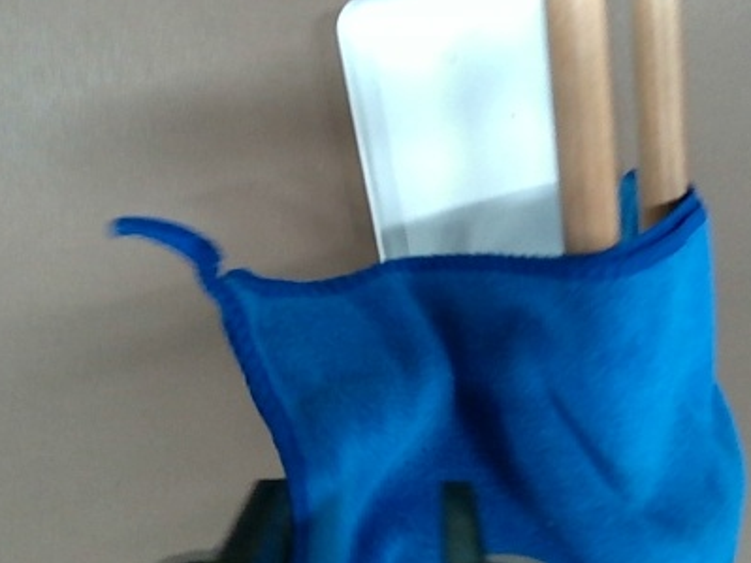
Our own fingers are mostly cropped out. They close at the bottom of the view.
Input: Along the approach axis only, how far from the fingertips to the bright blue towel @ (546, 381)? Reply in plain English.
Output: Looks like 1.3 inches.
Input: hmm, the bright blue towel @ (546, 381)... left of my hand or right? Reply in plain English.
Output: Right, no doubt.
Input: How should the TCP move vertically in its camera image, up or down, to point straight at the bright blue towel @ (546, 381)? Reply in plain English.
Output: I'd say up.
